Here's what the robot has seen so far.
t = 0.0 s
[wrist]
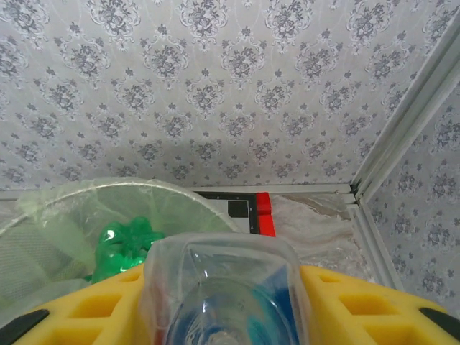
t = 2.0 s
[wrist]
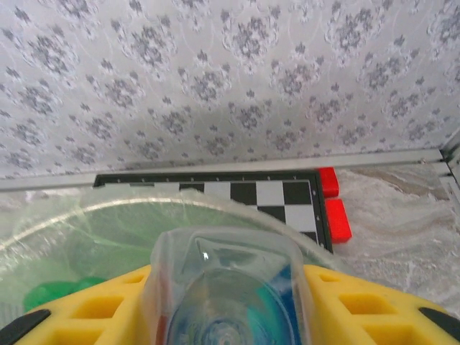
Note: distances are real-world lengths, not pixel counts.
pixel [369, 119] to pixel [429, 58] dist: 0.114 m.
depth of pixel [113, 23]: 0.293 m.
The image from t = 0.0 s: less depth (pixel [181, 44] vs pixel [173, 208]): Pixel [173, 208].
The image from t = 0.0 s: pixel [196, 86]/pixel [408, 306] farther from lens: Pixel [196, 86].
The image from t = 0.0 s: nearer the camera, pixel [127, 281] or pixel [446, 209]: Pixel [127, 281].
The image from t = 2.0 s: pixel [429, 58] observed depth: 0.349 m.
